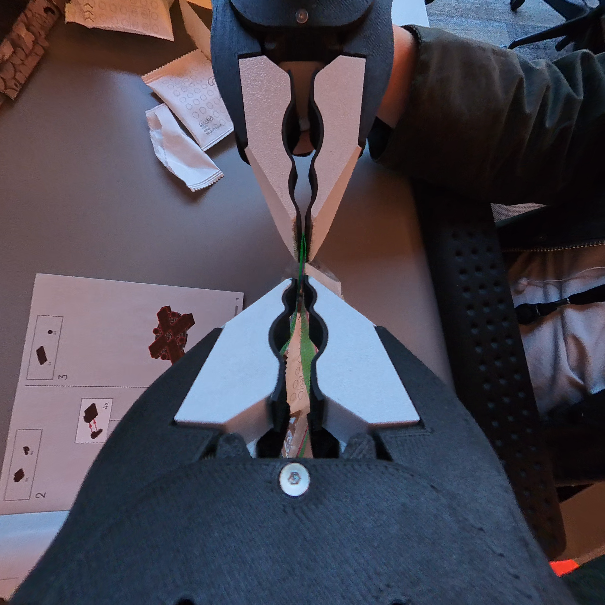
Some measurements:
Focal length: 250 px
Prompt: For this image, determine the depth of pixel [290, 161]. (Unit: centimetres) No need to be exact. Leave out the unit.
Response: 13

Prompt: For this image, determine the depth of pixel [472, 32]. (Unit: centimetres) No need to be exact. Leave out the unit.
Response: 131

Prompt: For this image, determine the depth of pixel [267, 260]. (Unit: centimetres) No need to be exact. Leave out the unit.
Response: 27

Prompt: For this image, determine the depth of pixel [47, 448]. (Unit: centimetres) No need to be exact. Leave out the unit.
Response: 21

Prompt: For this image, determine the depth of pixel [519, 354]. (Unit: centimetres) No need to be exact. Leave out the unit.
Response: 31

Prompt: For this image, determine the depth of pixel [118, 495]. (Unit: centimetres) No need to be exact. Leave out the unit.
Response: 5

